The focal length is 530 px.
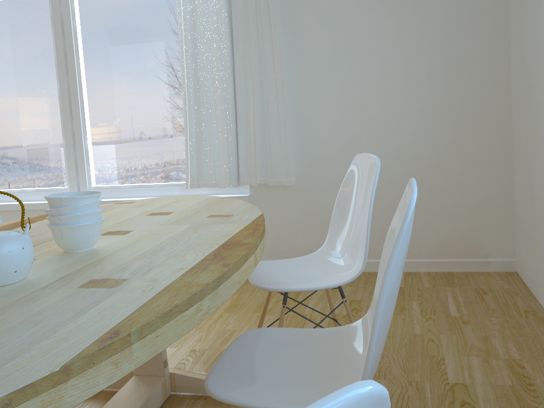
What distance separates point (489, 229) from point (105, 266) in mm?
2725

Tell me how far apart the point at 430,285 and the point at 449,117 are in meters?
1.04

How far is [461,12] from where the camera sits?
10.5 ft

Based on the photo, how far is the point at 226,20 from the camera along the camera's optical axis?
135 inches

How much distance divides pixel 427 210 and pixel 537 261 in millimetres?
776

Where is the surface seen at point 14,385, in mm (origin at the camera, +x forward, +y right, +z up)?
(728, -341, -239)

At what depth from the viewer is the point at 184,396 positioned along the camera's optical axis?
2.15m

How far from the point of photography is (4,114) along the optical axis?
415cm

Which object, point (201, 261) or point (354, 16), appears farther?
point (354, 16)

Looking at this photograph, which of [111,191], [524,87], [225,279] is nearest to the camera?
[225,279]

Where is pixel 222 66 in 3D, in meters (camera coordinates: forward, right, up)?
(3.49, -0.33, 0.91)

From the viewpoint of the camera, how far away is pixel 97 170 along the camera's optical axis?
13.3 feet

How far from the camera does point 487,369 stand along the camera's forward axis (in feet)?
7.19

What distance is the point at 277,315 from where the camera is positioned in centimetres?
293

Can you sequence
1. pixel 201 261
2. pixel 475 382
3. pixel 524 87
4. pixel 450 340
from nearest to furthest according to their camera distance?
pixel 201 261 < pixel 475 382 < pixel 450 340 < pixel 524 87

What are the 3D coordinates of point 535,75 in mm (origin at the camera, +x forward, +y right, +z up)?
(2632, 1323, 646)

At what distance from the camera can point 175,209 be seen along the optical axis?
6.96 feet

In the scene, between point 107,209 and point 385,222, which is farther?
point 385,222

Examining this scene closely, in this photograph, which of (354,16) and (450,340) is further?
(354,16)

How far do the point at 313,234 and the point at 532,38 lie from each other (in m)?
1.78

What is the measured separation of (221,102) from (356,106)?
0.89 m

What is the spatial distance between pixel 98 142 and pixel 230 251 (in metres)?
2.96

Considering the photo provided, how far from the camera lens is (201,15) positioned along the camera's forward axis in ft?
11.4
